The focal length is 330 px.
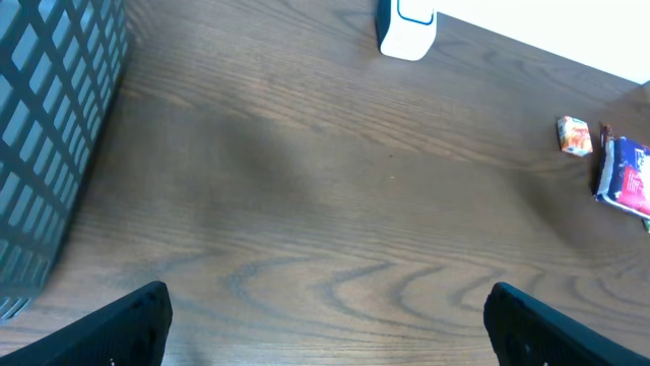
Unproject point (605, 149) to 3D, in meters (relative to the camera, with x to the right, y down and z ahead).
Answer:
(0.556, -0.067, 0.650)

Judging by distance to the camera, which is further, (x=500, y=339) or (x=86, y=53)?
(x=86, y=53)

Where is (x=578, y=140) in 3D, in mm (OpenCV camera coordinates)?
(503, -85, 653)

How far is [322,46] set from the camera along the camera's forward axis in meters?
0.536

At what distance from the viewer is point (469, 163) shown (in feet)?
1.848

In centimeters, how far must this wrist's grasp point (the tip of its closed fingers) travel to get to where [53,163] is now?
27.1

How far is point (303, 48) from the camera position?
0.520 meters

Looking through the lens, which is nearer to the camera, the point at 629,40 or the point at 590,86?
the point at 629,40

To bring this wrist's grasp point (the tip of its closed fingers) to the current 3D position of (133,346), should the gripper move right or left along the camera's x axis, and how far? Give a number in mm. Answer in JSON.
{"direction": "left", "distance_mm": 47}

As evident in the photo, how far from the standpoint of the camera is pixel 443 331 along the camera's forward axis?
1.438 ft

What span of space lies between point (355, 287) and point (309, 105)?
0.264 meters

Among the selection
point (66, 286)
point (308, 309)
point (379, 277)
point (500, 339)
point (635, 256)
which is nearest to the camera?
point (500, 339)

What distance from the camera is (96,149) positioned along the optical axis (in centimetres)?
36.5

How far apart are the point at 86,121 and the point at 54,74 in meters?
0.089

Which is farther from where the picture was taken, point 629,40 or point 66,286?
point 629,40

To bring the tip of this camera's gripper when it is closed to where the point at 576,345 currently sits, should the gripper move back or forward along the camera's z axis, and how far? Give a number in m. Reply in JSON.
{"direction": "back", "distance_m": 0.034}

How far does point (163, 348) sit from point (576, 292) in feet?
2.184

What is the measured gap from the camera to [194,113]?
0.421m

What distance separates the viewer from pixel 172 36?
448 mm

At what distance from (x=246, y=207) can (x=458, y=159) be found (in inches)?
14.31

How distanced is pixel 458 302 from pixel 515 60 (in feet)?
1.828

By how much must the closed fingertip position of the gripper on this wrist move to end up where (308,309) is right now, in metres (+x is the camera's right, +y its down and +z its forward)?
(-0.021, 0.115, 0.292)

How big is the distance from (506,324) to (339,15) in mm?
589

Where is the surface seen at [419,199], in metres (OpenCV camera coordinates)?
(0.141, 0.025, 0.499)

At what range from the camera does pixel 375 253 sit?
443 millimetres

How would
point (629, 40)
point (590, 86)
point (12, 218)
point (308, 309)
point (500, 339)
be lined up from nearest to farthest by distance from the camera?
point (500, 339) → point (12, 218) → point (308, 309) → point (629, 40) → point (590, 86)

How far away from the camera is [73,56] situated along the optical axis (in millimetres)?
246
